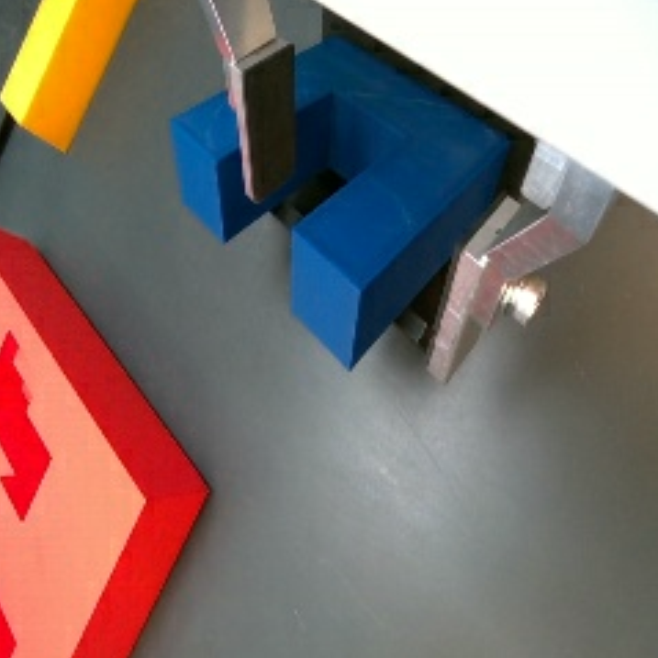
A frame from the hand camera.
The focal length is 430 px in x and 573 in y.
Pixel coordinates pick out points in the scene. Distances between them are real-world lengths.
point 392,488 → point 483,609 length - 56 millimetres
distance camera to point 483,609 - 190 millimetres
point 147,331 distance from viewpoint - 286 millimetres
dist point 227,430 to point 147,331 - 83 millimetres
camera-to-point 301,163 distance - 197 millimetres
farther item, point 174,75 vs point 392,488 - Point 174,75
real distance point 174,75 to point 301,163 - 169 millimetres
